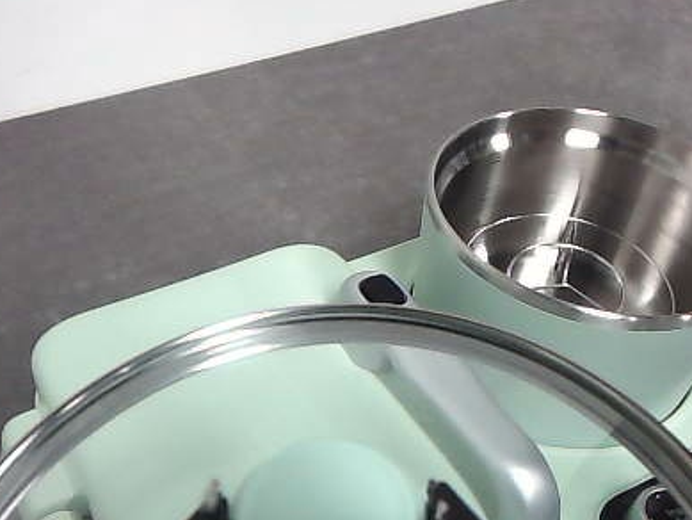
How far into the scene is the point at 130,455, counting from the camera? I'd say 32.8 centimeters.
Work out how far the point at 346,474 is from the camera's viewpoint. 11.9 centimeters, roughly.
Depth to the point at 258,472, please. About 12.0 centimeters from the camera.
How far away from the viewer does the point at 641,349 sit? Roughly 34.5 centimeters from the viewpoint.
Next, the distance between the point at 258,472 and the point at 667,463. approx 9.5 centimeters
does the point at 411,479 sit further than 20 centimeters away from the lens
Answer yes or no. yes
